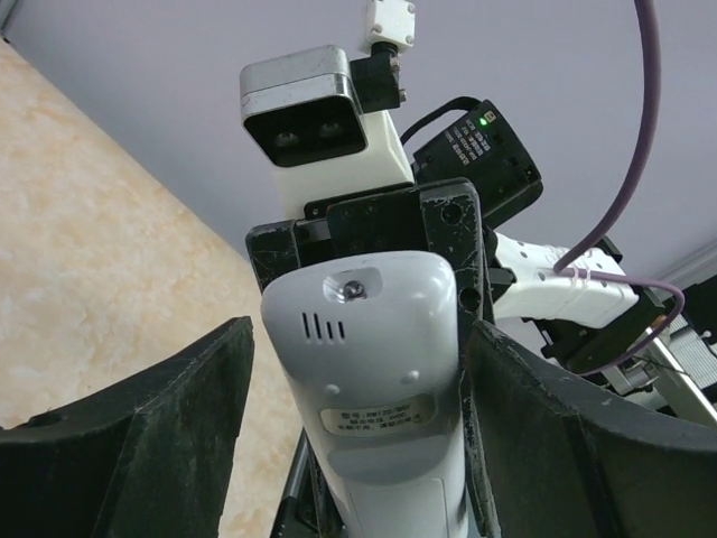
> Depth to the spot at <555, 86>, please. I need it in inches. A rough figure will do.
about 27 in
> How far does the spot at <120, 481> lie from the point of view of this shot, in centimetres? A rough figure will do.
about 6 cm
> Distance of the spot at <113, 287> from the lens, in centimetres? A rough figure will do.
about 58 cm
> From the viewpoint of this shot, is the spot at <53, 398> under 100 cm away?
yes
